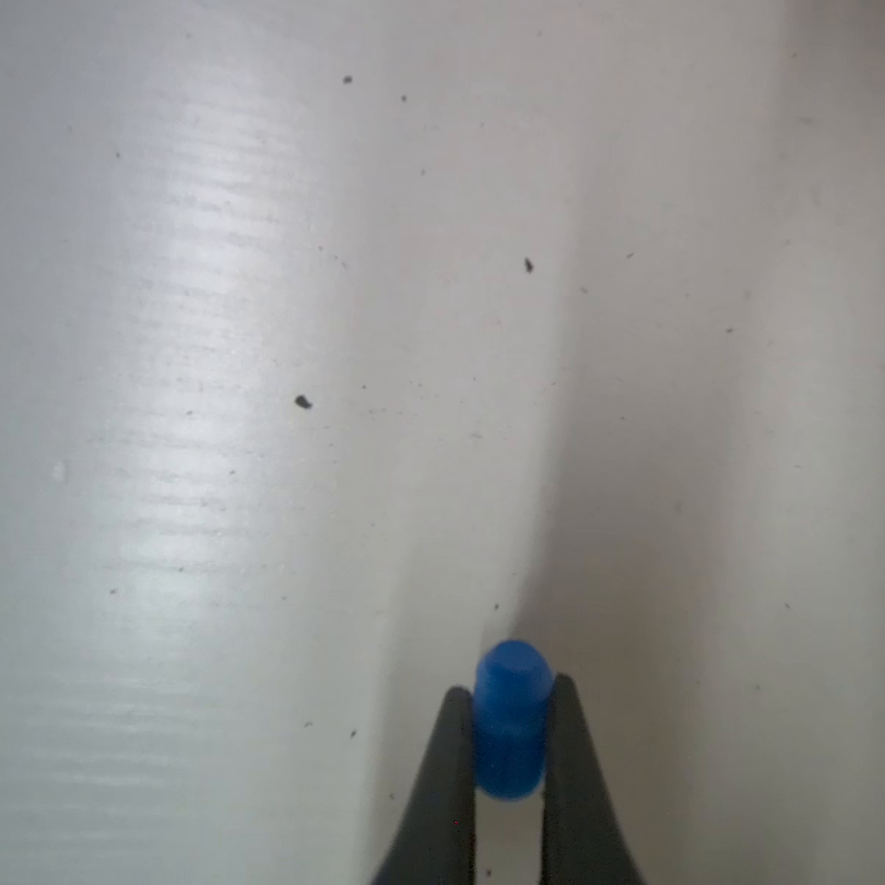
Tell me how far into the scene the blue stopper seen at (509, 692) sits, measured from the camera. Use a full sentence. The depth at the blue stopper seen at (509, 692) is 88 millimeters.
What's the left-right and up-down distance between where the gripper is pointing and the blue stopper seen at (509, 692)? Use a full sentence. Relative to where the gripper currently aims, the blue stopper seen at (509, 692) lies 2 millimeters to the right and 10 millimeters up.
